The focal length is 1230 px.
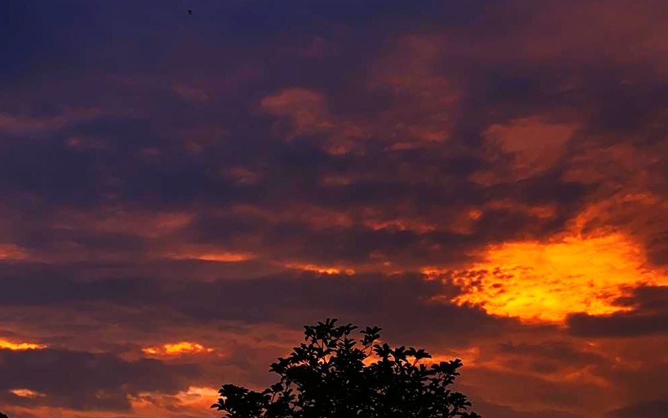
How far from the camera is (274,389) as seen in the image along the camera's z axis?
4447cm

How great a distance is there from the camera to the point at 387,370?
44429mm

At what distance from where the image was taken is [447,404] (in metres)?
44.5

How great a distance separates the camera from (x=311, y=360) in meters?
45.0

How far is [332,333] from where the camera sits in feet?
149

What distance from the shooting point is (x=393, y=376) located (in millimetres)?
44409

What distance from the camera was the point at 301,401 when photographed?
44101 mm

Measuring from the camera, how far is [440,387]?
44493mm
